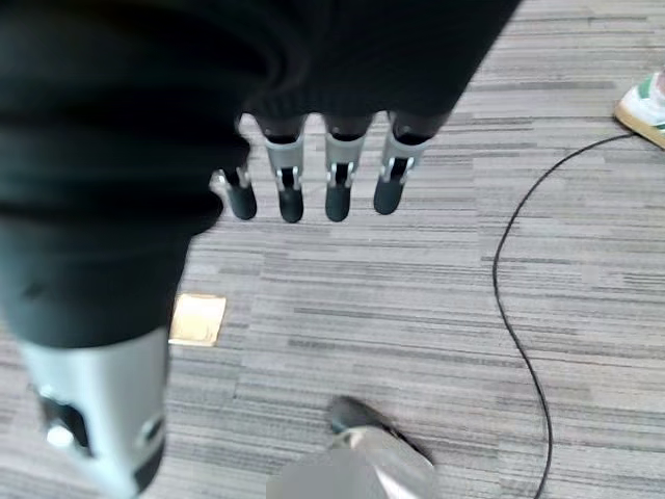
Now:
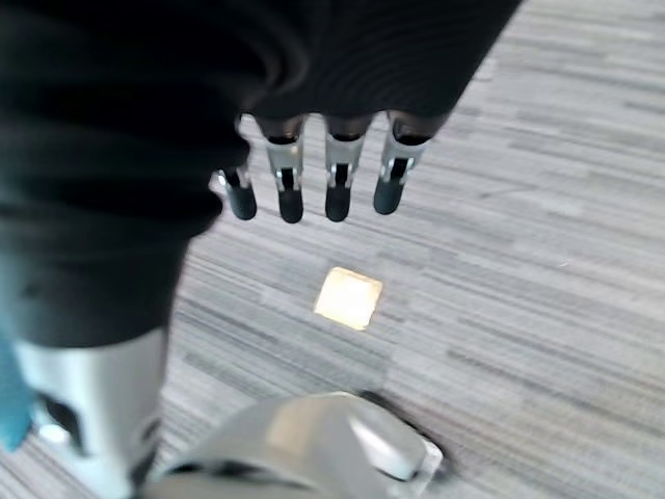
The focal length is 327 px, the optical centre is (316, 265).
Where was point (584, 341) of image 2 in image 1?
[395, 300]
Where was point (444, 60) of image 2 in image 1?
on the gripper
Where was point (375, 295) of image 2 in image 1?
[221, 310]
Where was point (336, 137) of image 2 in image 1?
on the gripper
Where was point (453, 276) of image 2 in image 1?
[283, 273]
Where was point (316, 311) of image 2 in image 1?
[173, 339]
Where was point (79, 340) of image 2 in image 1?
on the gripper
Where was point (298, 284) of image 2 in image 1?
hidden
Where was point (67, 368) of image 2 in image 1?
on the gripper
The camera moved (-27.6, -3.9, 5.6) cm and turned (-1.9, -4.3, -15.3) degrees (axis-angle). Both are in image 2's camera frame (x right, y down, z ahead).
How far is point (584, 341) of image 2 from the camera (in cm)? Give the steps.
In image 1: (395, 300)
Lens distortion: small
Without the rotation = (395, 300) rotated by (1.9, 4.3, 15.3) degrees = (410, 313)
Disparity in x = 410 - 584 = -174 px
Pixels from centre = 410 - 316 = 94 px
Depth = (focal length × move right - pixels from centre × move ahead) / disparity = (327 × (-27.6) - 94 × 5.6) / (-174) = (-9025.2 - 526.4) / (-174) = -9551.6 / (-174) = 54.9 cm
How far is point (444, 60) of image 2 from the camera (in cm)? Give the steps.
In image 1: it moves with the camera, so can't triangulate
Depth by eye ≈ 7.1 cm
